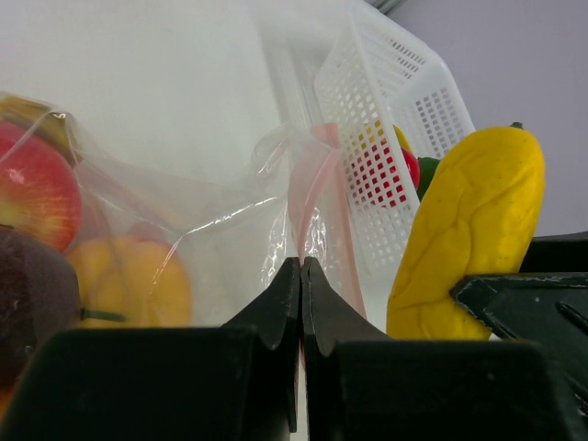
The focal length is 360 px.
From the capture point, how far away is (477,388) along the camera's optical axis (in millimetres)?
31

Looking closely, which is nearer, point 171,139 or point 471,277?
point 471,277

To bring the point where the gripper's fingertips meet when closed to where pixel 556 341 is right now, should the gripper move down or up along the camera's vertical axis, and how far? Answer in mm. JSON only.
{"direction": "down", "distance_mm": 25}

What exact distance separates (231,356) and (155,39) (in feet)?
1.226

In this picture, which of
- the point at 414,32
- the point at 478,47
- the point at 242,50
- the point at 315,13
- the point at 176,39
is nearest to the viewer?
the point at 176,39

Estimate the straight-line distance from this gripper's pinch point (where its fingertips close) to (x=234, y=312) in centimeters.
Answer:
17.8

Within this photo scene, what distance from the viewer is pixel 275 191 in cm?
37.4

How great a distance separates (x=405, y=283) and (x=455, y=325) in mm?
27

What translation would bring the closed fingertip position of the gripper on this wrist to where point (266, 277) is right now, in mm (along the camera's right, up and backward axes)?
(-31, -33, -190)

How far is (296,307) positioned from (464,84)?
727 millimetres

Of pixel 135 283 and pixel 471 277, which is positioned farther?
pixel 135 283

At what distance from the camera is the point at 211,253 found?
0.309 metres

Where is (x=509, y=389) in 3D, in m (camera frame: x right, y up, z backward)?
(0.018, -0.014, -0.030)

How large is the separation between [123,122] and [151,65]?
71mm

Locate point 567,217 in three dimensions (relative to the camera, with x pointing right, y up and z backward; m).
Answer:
(0.444, 0.006, -0.586)

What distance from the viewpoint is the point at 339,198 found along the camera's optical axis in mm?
424

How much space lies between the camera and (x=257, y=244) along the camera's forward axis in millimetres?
343

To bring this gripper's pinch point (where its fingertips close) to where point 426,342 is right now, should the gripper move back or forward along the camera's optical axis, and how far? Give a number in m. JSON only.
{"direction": "back", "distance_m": 0.116}

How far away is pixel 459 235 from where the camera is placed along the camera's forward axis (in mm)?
144

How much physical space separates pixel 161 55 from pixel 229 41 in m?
0.097

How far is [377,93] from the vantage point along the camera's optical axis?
36.1cm

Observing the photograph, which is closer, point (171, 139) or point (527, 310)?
point (527, 310)

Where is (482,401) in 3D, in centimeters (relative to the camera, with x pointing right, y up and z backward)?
(1.6, -1.5, -3.0)

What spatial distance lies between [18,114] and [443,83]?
541mm

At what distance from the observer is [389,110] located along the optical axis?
59.6 cm

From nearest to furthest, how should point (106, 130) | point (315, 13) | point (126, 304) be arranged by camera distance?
point (126, 304), point (106, 130), point (315, 13)

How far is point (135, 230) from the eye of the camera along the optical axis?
0.912 feet
